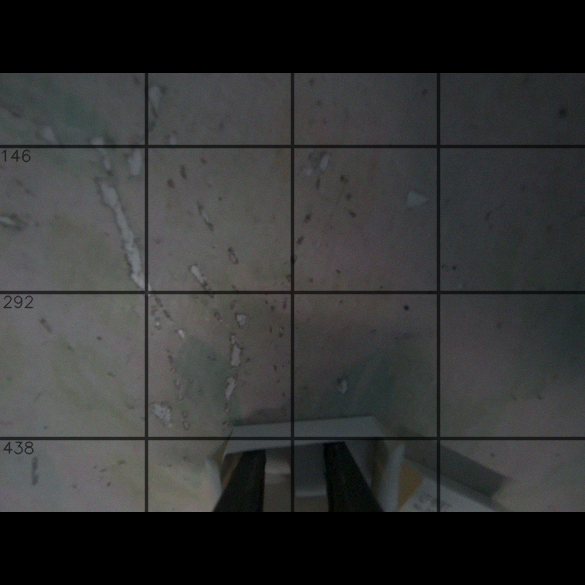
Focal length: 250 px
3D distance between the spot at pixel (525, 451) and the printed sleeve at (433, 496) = 52 mm
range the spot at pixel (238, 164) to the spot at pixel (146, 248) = 36 mm
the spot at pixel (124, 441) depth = 92 mm
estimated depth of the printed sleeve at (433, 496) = 84 mm
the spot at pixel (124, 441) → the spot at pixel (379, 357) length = 100 mm
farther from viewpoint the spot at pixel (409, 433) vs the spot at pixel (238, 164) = the spot at pixel (409, 433)
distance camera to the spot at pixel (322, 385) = 90 mm
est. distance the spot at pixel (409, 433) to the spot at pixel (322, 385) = 42 mm
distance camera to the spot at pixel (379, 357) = 88 mm
